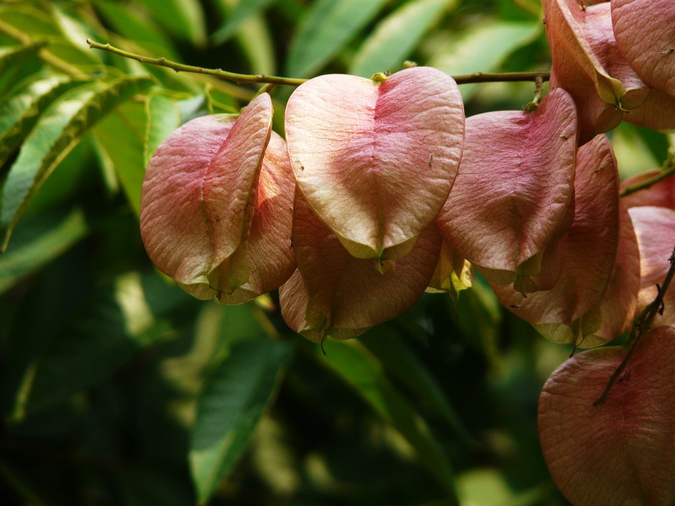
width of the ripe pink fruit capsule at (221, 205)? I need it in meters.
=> ~0.035 m
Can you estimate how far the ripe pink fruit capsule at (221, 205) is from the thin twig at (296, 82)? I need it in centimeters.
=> ~3.8 cm
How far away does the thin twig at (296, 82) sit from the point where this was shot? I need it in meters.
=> ~0.259 m
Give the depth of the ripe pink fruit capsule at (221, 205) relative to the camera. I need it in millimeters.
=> ~244 mm
